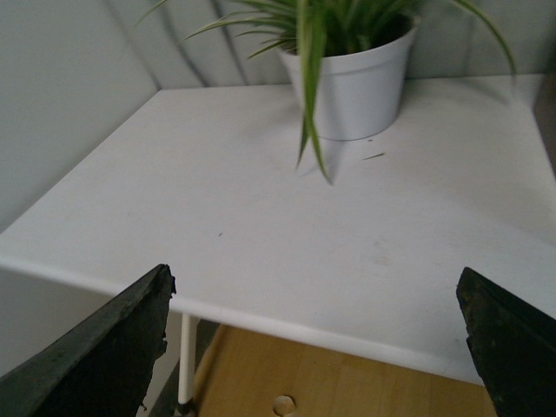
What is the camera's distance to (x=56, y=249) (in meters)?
0.493

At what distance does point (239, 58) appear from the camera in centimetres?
68.5

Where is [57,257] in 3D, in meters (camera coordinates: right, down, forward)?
(-0.307, 0.061, 0.480)

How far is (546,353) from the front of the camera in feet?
0.225

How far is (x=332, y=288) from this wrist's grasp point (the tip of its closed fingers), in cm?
25.2

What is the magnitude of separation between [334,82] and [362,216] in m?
0.173

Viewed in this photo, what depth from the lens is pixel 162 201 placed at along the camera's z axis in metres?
0.515

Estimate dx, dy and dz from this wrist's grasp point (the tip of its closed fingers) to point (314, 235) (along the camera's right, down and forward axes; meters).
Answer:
(0.032, 0.007, 0.296)

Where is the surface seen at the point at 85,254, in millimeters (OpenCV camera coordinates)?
(-263, 56, 472)

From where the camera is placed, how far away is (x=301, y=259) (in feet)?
1.242

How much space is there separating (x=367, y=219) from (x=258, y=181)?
0.170 meters

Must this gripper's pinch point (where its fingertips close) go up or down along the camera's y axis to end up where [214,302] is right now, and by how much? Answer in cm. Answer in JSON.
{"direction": "down", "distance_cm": 7.5}

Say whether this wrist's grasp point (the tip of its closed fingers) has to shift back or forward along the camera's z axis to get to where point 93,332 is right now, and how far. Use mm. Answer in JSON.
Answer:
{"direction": "back", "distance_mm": 32}

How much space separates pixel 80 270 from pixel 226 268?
0.684ft

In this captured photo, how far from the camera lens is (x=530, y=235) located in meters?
0.338

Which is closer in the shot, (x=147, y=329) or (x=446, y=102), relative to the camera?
(x=147, y=329)

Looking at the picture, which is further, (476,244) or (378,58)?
(378,58)

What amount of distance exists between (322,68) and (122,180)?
0.381 meters

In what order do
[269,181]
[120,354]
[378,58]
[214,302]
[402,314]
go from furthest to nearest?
[269,181] > [378,58] > [214,302] > [402,314] > [120,354]

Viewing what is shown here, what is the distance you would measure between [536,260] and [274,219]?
27.2 centimetres

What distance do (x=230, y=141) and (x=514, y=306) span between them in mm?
550

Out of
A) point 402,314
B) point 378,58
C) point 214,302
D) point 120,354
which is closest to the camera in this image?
point 120,354

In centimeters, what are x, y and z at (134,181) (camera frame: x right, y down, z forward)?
(-23.9, -5.4, 57.6)

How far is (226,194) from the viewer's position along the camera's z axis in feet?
1.610

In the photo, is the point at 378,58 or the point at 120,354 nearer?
the point at 120,354

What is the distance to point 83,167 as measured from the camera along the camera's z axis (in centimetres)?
65.4

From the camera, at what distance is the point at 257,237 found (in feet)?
1.367
